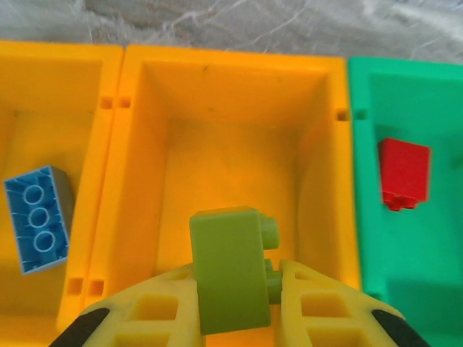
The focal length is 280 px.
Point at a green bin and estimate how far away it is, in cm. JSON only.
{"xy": [405, 275], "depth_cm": 20.0}
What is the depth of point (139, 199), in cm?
15.7
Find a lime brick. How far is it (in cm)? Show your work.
Position in the image: (230, 267)
Opposite edges: (232, 208), (242, 330)
Size in the image = √((242 - 232)² + (330 - 208)²) = 122 px
Physical size ≈ 3.1 cm
Depth = focal length · physical size / size in the image = 280 · 3.1 / 122 = 7.1 cm
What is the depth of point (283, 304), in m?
0.06
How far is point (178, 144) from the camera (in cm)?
21.7
